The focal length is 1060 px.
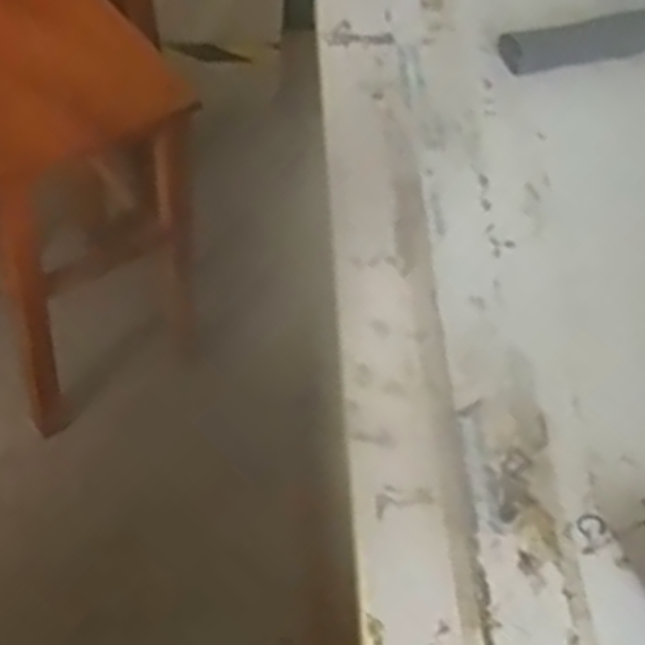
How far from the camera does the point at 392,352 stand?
0.522m

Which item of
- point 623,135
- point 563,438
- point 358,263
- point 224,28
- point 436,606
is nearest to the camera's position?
point 436,606

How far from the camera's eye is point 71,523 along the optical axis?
1.352 metres

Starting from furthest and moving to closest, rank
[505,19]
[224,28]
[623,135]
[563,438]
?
[224,28] > [505,19] > [623,135] > [563,438]

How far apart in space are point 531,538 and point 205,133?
1.696 m

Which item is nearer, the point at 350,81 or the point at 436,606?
the point at 436,606

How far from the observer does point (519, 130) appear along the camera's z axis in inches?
25.48

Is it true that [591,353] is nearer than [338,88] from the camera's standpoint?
Yes

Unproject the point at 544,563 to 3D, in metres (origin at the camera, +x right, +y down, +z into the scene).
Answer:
(0.095, 0.103, 0.449)

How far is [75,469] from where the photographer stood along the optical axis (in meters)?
1.394

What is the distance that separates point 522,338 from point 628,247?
9.7cm

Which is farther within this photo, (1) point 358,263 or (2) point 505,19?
(2) point 505,19

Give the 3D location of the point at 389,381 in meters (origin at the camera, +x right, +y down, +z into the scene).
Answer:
(0.032, 0.029, 0.510)

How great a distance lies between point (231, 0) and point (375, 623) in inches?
87.55

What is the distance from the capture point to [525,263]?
573 mm

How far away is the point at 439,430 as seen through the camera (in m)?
0.493

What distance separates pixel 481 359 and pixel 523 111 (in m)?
0.203

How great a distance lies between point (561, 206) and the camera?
0.605 m

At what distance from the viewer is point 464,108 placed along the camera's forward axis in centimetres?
65.6

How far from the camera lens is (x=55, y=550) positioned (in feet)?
4.358

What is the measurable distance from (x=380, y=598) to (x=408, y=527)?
38mm

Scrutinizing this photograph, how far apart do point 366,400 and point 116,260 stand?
83.0 cm

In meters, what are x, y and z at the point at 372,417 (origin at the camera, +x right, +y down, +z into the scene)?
(0.023, 0.045, 0.496)
